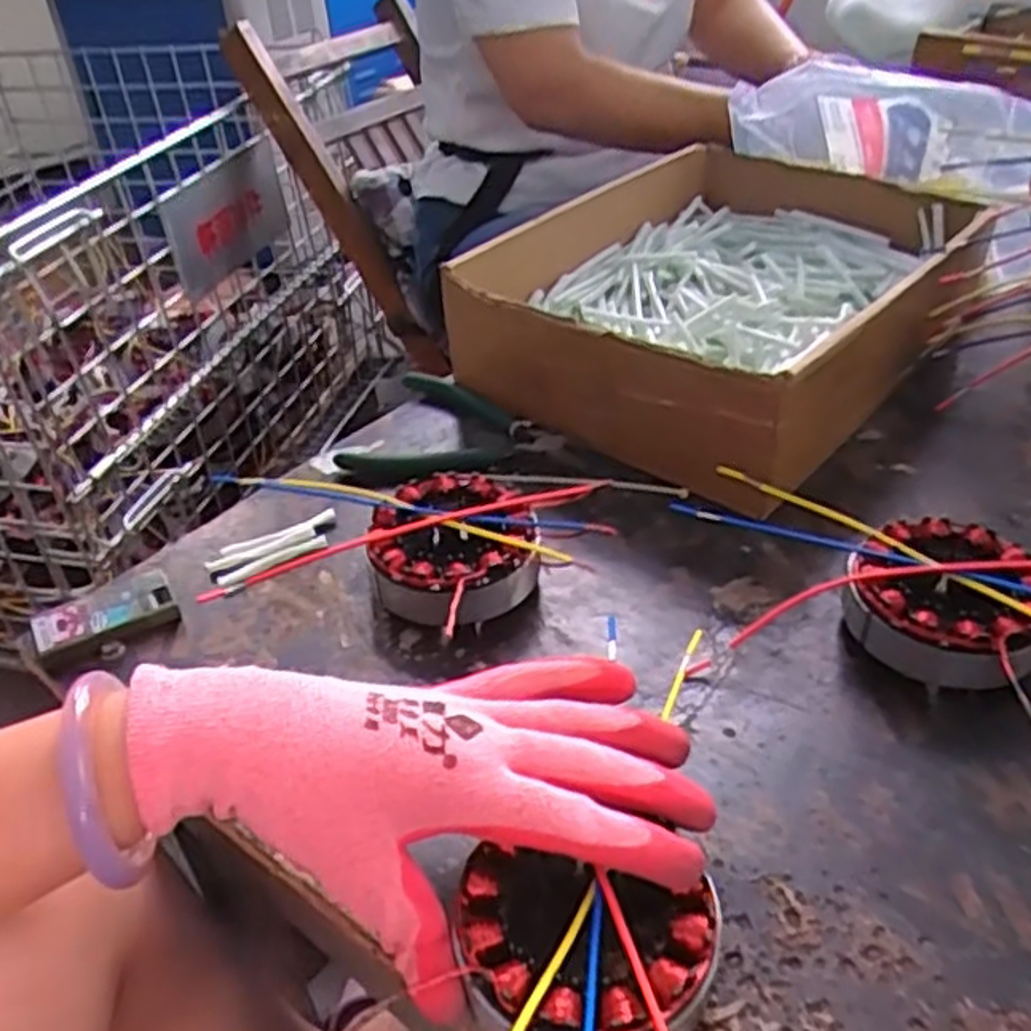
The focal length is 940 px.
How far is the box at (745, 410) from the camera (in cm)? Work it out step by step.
Edge pixels: (450, 263), (984, 259)
Real size ≈ 37.5 cm
Size in pixels = √((984 − 450)² + (263 − 259)²) = 534 px
Depth = focal length × real size ÷ size in pixels = 940 × 37.5 ÷ 534 = 66.0 cm
